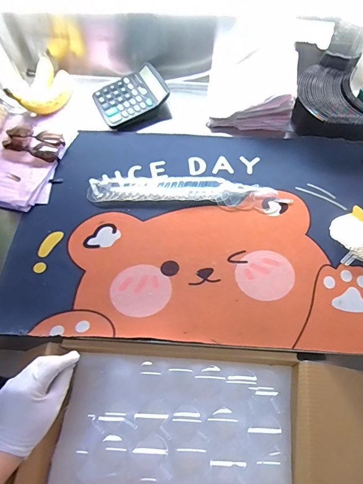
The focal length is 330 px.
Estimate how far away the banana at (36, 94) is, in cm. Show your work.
Edge pixels: (8, 80), (49, 115)
Actual size ≈ 11.0 cm
Size in pixels = √((49 - 8)² + (115 - 80)²) = 54 px
Distance from the camera = focal length × actual size / size in pixels = 330 × 11.0 / 54 = 67.2 cm
